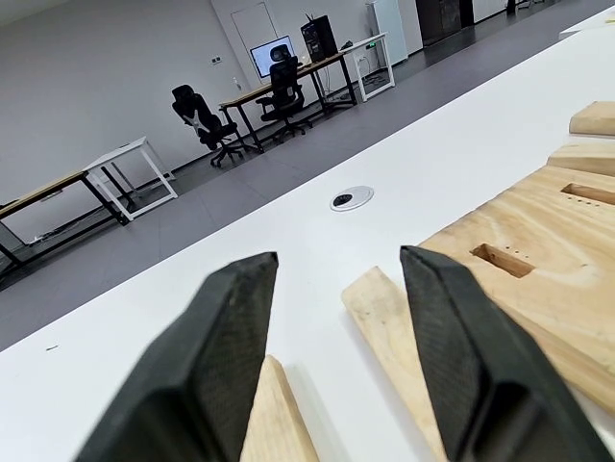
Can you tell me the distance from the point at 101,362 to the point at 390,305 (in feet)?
0.942

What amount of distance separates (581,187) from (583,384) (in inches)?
6.05

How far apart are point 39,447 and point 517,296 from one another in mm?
358

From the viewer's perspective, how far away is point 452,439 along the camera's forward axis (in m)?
0.064

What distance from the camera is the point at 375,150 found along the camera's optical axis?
1.602ft

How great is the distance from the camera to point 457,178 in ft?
1.103

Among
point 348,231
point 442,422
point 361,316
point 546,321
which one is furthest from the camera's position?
point 348,231

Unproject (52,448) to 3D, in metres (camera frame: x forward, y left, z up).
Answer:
(0.218, 0.209, -0.154)

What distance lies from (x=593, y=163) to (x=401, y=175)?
193 millimetres

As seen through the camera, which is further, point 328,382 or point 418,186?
point 418,186

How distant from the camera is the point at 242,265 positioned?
0.081 meters

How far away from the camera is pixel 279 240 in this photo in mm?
360

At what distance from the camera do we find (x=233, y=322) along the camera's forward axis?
0.066 meters

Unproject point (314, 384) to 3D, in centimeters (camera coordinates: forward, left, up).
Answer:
(18.4, 0.6, -8.8)

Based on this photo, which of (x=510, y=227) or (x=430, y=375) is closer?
(x=430, y=375)

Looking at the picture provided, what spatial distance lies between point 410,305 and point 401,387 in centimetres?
8.1

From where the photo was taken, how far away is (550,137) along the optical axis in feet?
1.110

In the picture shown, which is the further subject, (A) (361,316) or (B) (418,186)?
(B) (418,186)

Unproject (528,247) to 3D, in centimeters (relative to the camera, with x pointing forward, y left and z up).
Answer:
(18.4, -12.7, -0.1)

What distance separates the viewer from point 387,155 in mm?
457

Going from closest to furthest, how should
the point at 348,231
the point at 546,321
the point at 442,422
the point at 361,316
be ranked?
the point at 442,422 → the point at 546,321 → the point at 361,316 → the point at 348,231

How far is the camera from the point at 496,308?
6.2cm

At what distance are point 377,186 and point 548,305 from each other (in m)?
0.269
